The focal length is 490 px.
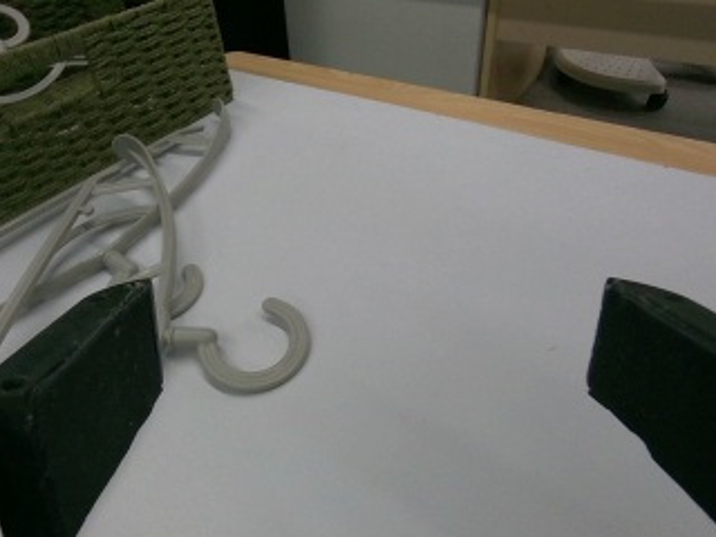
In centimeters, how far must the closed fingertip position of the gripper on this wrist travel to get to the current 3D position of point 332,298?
19.6

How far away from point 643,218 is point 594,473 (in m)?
0.202

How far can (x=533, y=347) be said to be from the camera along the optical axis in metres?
0.272

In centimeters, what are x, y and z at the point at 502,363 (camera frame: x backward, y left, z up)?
(-26.6, -7.7, -5.1)

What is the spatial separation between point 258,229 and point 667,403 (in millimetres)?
314

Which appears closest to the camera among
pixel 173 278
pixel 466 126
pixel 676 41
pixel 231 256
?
pixel 173 278

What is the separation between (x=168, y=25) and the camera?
0.446 m

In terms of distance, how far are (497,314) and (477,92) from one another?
1.383 metres

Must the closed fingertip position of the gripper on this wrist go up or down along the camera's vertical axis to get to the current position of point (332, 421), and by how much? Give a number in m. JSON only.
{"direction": "down", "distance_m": 0.069}

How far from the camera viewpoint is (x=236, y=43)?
1472mm

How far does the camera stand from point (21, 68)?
35.8 centimetres

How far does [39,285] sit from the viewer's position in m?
0.316

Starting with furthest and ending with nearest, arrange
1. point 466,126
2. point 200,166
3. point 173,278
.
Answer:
1. point 466,126
2. point 200,166
3. point 173,278

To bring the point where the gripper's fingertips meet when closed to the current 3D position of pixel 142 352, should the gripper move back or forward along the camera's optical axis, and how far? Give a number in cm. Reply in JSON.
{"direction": "back", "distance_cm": 2.8}

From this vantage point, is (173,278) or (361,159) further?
(361,159)

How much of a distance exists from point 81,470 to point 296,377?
0.664ft

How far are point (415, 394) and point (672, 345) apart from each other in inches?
7.23

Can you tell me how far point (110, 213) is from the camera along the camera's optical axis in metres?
0.373

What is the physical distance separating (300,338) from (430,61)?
1433 millimetres

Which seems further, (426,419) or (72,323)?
(426,419)

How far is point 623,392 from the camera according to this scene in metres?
0.090

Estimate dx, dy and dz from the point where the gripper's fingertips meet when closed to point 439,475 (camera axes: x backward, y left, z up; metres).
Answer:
(-0.110, -0.035, -0.086)

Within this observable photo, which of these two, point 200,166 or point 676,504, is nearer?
point 676,504

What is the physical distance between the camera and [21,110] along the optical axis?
369 mm

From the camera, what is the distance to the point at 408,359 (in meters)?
0.271

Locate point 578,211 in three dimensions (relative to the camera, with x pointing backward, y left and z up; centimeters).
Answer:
(-35.8, -15.8, 4.1)

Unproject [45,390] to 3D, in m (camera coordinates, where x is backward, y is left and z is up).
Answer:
(-0.059, 0.040, -0.016)
